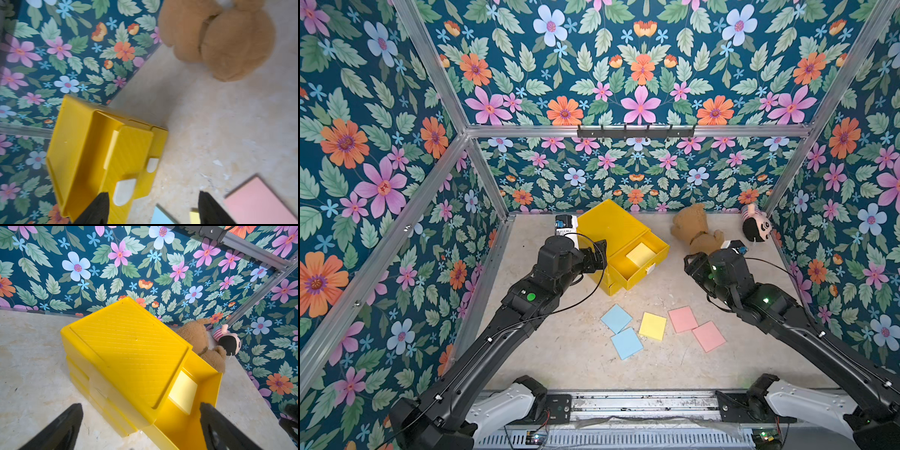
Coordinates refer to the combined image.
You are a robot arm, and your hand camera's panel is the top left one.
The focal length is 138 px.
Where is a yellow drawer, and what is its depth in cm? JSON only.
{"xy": [73, 150], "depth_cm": 26.5}
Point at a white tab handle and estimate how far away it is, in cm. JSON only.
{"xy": [123, 190], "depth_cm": 20.6}
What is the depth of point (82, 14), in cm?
40.4
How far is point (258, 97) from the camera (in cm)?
26.7
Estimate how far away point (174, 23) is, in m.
0.293
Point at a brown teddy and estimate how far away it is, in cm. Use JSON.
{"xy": [219, 38], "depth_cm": 23.5}
